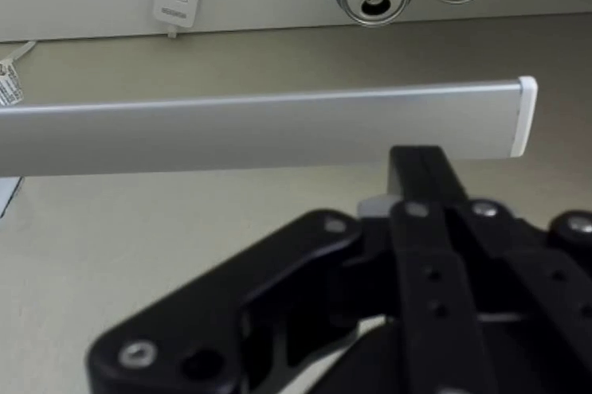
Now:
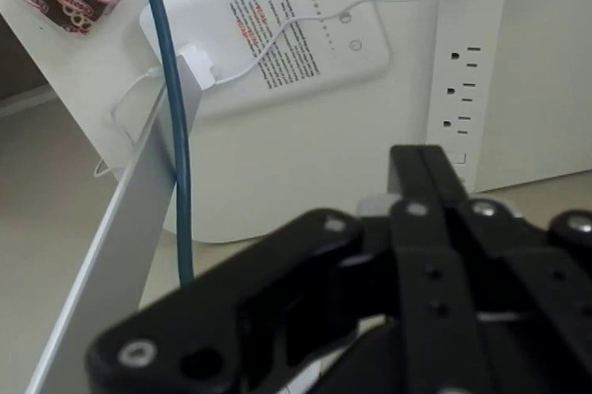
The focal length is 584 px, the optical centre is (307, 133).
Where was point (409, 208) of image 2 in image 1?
on the gripper
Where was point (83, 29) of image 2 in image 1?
out of view
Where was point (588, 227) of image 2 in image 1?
on the gripper
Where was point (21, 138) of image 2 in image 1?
out of view
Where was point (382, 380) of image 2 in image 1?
on the gripper
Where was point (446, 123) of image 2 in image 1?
out of view
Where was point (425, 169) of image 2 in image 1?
on the gripper
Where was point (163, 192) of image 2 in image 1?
out of view
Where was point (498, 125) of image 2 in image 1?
out of view
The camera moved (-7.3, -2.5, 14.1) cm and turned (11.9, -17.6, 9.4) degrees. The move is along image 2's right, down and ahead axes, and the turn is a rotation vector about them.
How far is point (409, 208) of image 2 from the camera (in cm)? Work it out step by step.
In image 1: it moves with the camera, so can't triangulate
Depth by eye ≈ 12.8 cm
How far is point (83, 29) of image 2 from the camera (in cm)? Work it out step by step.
In image 1: out of view, so can't triangulate
Depth by eye ≈ 46.5 cm
